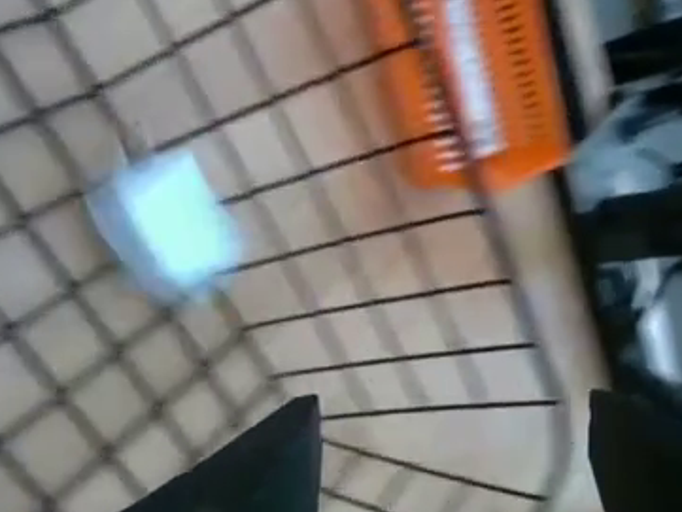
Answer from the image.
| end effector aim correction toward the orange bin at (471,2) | Right by 35mm; up by 102mm. |
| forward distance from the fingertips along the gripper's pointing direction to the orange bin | 314mm. |
